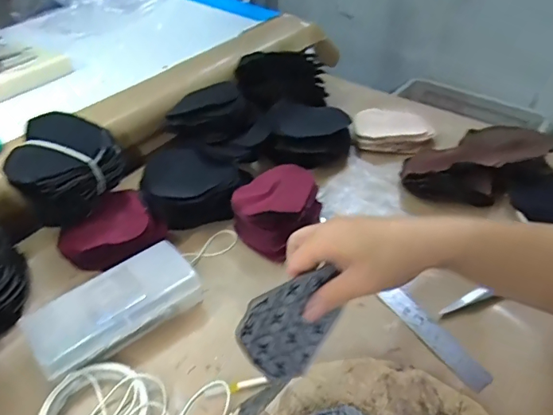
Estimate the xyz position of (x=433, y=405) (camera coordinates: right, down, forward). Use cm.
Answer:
(13.5, 17.0, 39.8)

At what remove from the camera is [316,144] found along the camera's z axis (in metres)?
0.65

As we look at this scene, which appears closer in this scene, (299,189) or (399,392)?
(399,392)

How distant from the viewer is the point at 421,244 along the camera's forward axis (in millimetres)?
347

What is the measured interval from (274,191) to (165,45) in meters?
0.44

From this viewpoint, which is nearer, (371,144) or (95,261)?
(95,261)

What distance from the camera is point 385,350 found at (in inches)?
17.87

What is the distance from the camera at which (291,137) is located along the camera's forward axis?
2.097 feet

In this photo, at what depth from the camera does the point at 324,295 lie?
369 mm

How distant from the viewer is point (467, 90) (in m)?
1.41

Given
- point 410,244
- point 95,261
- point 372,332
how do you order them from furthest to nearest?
point 95,261 > point 372,332 > point 410,244

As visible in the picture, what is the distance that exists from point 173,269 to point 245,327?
0.15m

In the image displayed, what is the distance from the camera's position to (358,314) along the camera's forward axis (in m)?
0.47

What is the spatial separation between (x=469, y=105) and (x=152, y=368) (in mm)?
1366

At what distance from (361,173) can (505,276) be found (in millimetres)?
318

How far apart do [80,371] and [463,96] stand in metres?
1.38

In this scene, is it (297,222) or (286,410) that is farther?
(297,222)

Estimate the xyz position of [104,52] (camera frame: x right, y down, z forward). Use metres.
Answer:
(-0.308, -0.278, 0.829)

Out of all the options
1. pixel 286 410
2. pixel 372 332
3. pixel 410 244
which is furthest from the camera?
pixel 372 332

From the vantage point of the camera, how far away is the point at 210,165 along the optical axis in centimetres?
58.6

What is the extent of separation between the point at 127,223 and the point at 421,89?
4.132 feet

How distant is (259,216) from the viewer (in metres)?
0.54

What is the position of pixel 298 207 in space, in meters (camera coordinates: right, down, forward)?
(0.026, 0.000, 0.534)
